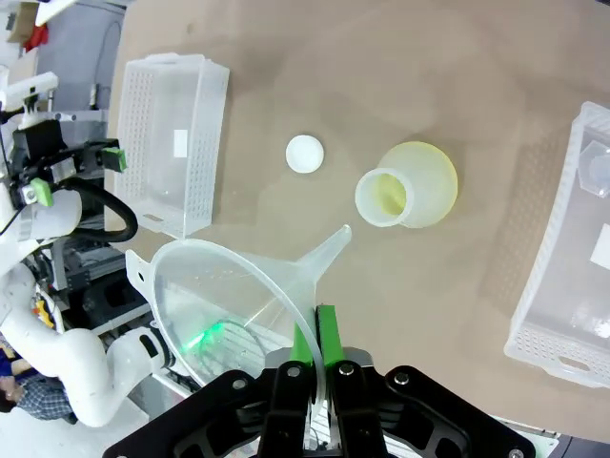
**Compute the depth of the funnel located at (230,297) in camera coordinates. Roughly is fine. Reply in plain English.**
Close to 17 centimeters.

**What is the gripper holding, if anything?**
A clear plastic funnel

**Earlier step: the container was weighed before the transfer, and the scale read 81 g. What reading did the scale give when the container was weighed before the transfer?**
81 g

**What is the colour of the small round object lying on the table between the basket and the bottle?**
White

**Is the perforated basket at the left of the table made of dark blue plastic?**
No, it is clear or translucent white.

